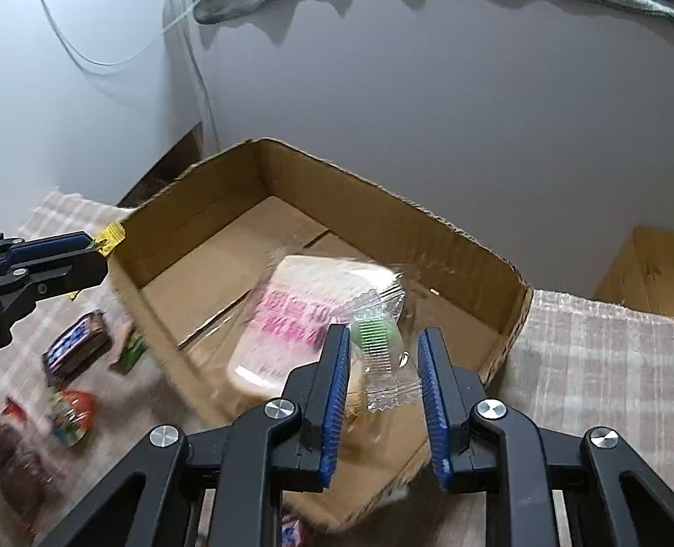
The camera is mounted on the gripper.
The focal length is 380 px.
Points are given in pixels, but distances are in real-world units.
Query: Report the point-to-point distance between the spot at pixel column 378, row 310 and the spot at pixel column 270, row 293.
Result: 4.1 in
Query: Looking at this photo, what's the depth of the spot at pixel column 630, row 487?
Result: 1.8 in
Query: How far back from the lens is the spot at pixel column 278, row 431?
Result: 2.9 in
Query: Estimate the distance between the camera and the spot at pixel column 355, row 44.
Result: 21.2 in
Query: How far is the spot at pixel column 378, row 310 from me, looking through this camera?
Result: 5.3 in
